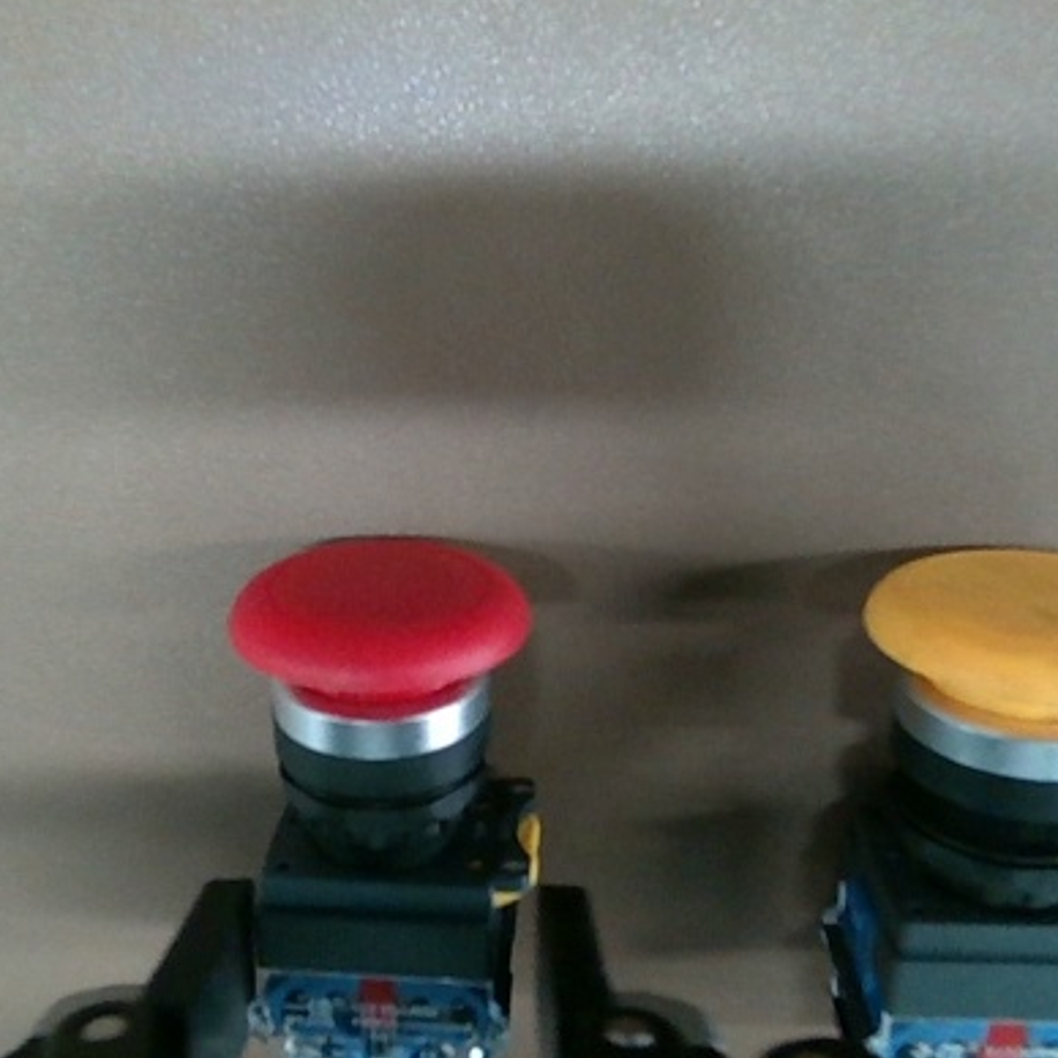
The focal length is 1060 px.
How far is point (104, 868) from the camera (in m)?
0.178
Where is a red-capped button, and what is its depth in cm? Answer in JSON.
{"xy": [374, 625], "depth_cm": 13.0}
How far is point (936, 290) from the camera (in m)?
0.137
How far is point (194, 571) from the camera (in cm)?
15.9
